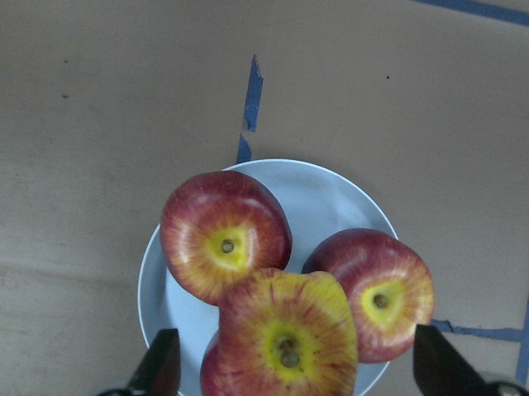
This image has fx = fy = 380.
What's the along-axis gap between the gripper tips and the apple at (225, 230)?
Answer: 42 mm
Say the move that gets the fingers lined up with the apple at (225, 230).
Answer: left: 34 mm and up: 37 mm
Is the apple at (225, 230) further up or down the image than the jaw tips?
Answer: up
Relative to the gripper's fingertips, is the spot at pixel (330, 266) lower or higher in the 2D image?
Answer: higher
